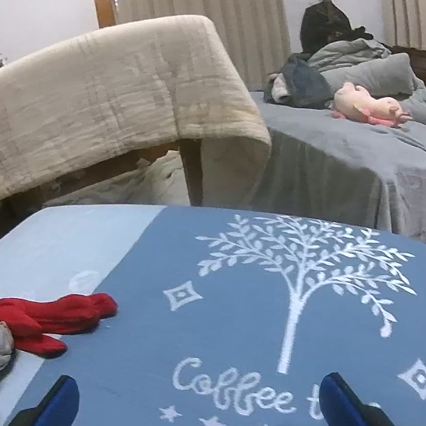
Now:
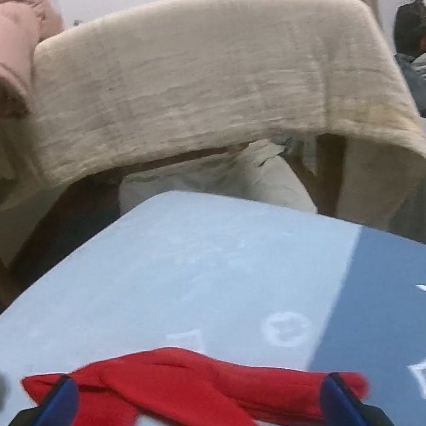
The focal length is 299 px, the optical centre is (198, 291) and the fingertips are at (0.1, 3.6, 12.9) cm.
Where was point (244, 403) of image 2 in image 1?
[42, 321]
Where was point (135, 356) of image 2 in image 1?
out of view
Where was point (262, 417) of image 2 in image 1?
[54, 329]
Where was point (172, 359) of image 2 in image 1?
[6, 301]
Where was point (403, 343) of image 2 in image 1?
[167, 277]
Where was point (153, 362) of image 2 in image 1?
out of view
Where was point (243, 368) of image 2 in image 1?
[43, 301]
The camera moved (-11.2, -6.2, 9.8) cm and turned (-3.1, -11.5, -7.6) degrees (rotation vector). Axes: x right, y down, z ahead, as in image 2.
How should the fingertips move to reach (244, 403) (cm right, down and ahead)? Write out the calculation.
Match in image 1: (42, 321)
Lens distortion: too large to triangulate
Estimated depth ≈ 14.5 cm
Right of the camera ≈ 2.3 cm
Down from the camera ≈ 5.8 cm
Offset = (right, down, depth) - fingertips = (2.3, 5.8, 14.5) - (0.1, 3.6, 12.9) = (2.2, 2.2, 1.6) cm
Between the fingers? no
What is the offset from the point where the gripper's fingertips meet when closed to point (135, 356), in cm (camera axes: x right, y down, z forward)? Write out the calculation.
Match in image 1: out of view, so can't triangulate
Estimated depth ≈ 17.1 cm
Right of the camera = (x - centre x) * depth / focal length = (135 - 198) * 17.1 / 299 = -3.6 cm
Down from the camera = (y - centre y) * depth / focal length = (356 - 291) * 17.1 / 299 = 3.7 cm
Offset = (right, down, depth) - fingertips = (-3.6, 3.7, 17.1) - (0.1, 3.6, 12.9) = (-3.7, 0.1, 4.2) cm
Between the fingers? no
